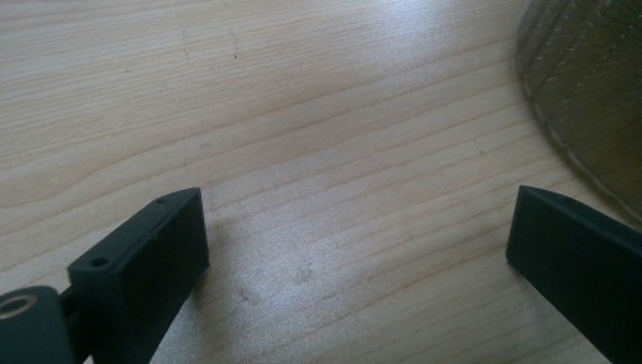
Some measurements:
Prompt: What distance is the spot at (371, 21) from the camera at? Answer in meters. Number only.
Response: 0.145

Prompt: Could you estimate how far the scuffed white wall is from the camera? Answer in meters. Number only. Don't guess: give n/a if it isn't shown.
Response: n/a

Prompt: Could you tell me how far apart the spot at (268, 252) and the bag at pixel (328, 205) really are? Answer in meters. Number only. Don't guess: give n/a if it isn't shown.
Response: n/a

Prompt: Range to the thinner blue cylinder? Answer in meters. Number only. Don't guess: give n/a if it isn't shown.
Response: n/a

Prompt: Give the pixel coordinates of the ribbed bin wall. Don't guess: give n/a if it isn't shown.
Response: (591, 91)

